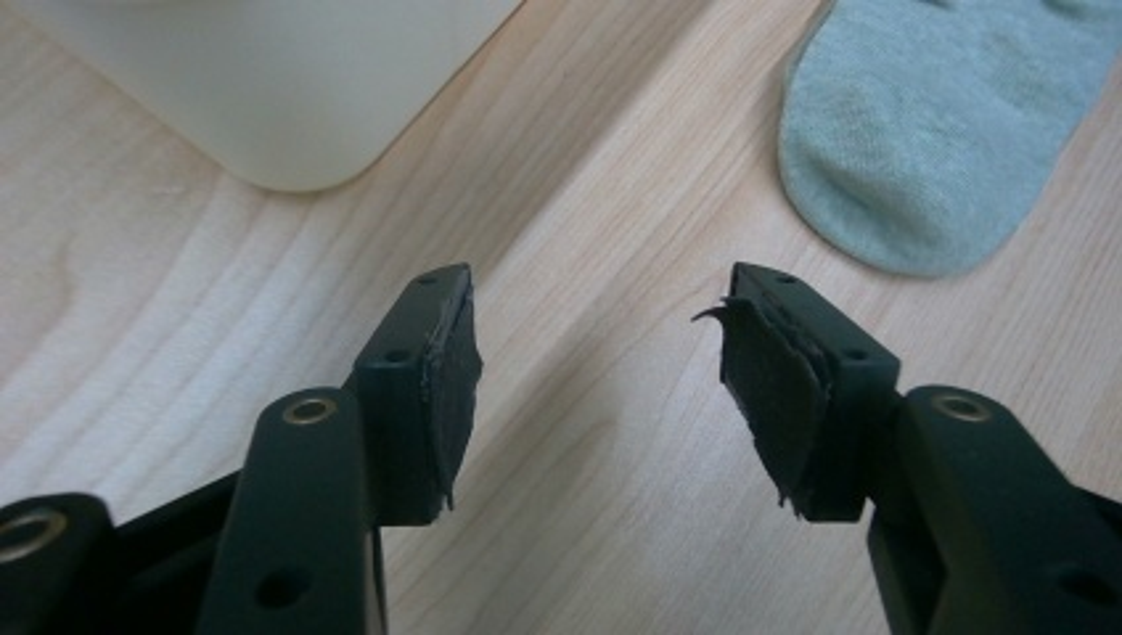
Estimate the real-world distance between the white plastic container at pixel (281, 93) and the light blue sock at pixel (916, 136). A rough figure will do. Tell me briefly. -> My estimate is 148 millimetres.
